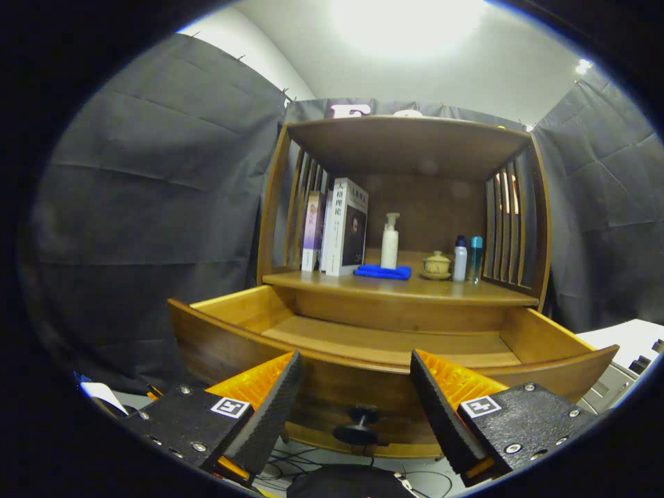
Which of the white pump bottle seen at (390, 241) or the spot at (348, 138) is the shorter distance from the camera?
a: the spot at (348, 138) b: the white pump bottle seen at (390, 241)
a

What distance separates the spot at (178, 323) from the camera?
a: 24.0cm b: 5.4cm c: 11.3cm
a

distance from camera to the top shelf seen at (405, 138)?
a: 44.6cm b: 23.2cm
a

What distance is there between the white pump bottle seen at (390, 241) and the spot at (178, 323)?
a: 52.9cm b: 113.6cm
a

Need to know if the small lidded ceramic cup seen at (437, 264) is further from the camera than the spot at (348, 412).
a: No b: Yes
b

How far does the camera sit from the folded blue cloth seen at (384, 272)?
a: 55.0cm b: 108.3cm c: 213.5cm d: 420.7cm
a

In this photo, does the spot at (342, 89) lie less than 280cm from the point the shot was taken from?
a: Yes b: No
a

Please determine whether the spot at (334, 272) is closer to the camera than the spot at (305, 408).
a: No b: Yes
a

